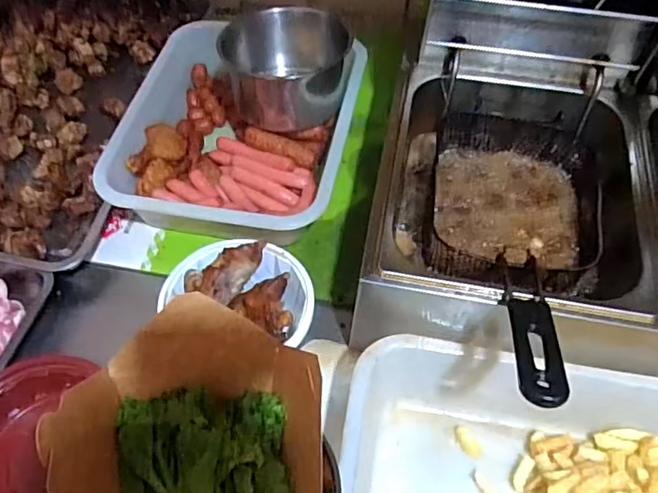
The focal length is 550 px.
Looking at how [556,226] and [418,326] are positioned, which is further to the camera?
[556,226]

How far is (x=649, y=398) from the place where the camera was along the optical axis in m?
0.57

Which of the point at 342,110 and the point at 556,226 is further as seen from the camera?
the point at 342,110

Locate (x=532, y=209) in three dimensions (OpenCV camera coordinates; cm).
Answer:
(23.8, -4.1, 67.8)

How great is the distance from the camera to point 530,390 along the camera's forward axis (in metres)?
0.40

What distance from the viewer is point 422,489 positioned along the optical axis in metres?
0.55

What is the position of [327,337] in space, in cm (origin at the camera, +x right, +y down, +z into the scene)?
(-0.3, 11.1, 65.8)

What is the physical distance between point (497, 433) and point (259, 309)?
0.942 ft

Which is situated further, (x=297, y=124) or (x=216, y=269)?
(x=297, y=124)

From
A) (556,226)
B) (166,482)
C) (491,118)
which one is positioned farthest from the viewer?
(491,118)

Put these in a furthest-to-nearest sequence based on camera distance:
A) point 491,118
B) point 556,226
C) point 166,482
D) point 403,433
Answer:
point 491,118 → point 556,226 → point 403,433 → point 166,482

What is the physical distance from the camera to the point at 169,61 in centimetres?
82.2

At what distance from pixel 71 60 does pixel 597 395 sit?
90.5 centimetres

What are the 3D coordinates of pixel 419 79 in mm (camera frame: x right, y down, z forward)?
(108, -198, 703)

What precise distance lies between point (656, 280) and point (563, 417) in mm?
178

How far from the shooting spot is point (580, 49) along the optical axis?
696mm

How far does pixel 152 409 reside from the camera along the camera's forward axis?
17.33 inches

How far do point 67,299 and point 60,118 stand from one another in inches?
12.89

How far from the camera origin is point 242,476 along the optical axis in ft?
1.36

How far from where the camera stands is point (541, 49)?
2.275 ft

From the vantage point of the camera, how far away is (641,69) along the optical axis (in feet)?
2.18

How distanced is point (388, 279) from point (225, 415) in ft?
0.67

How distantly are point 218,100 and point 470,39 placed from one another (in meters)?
0.39
